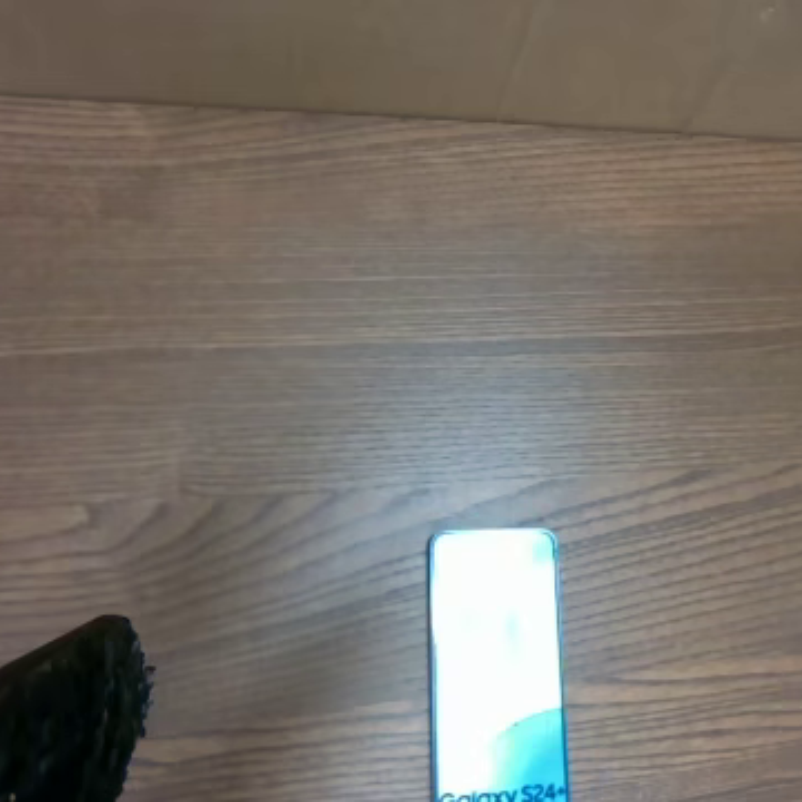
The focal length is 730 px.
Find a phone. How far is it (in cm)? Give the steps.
Location: (493, 580)
Edges: (430, 668), (559, 664)
Apparent size = sqrt((559 - 430)^2 + (668 - 664)^2) = 129 px
Physical size ≈ 7.4 cm
Depth = focal length * physical size / apparent size = 730 * 7.4 / 129 = 41.9 cm
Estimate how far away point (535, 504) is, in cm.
44.8
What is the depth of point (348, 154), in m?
0.481
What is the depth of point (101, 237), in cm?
43.1
